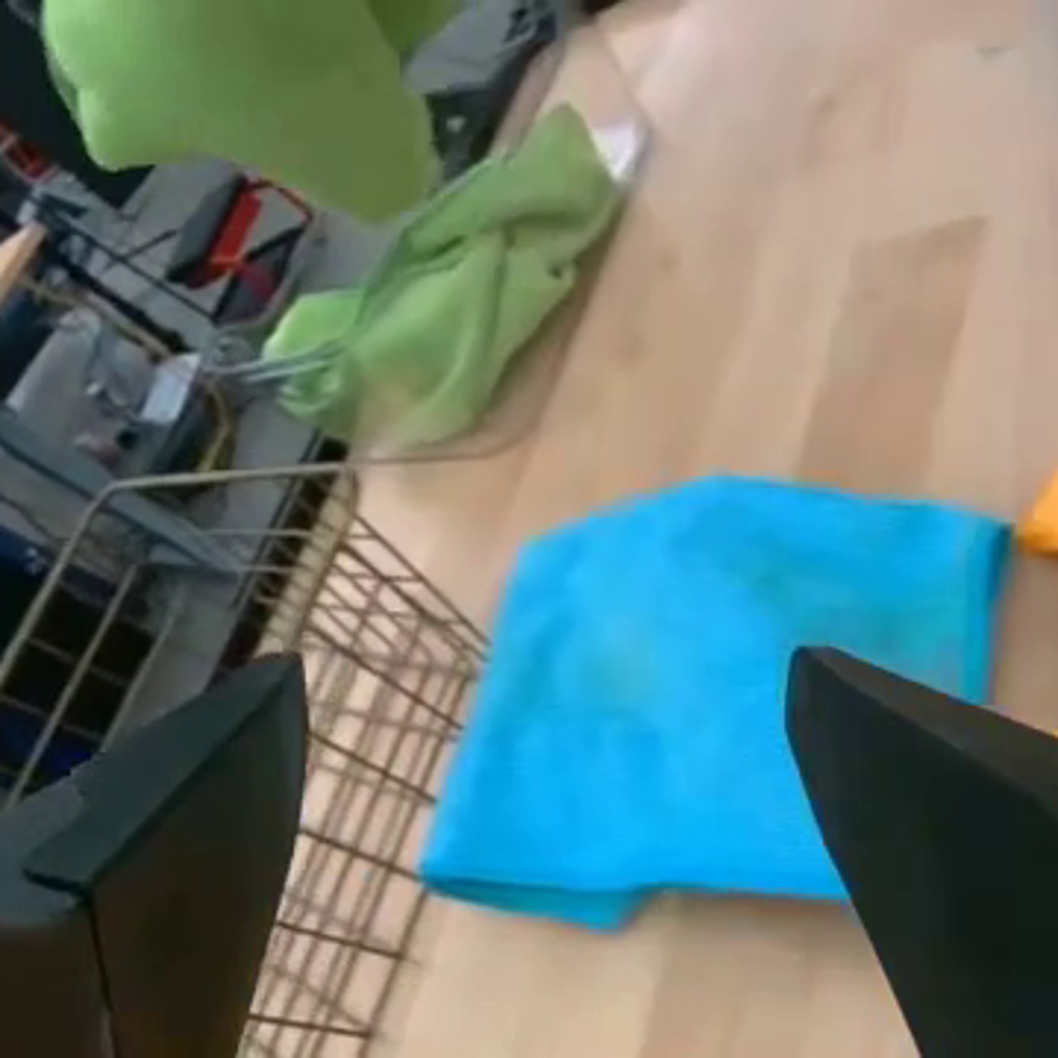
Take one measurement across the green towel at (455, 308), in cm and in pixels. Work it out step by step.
Real span: about 20.8 cm
Edge pixels: (310, 418), (619, 185)
Apparent span = sqrt((619 - 310)^2 + (418 - 185)^2) = 387 px
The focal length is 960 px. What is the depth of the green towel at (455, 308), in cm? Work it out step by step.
Depth = focal length * real span / apparent span = 960 * 20.8 / 387 = 51.6 cm
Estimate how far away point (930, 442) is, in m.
0.321
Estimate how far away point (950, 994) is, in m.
0.077
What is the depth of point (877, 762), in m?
0.086
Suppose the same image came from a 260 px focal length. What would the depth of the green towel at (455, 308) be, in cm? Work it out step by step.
Depth = focal length * real span / apparent span = 260 * 20.8 / 387 = 14.0 cm
